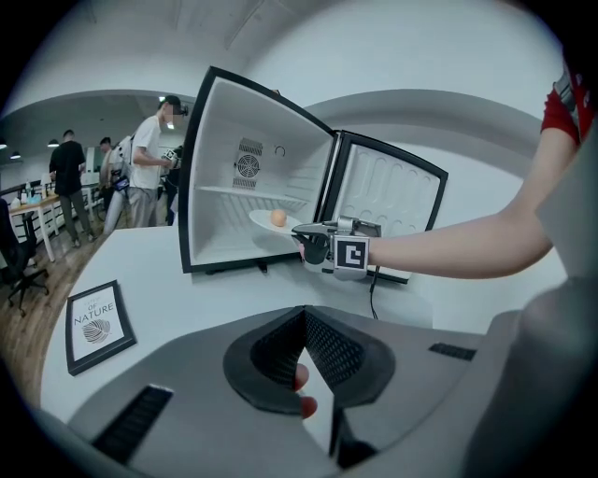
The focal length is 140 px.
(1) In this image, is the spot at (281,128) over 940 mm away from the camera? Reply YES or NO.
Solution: NO
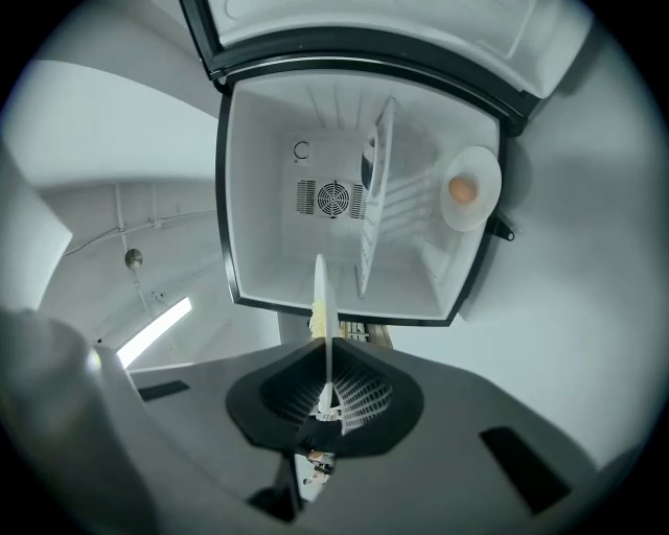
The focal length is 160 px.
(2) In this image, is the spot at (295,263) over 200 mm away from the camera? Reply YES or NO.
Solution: YES
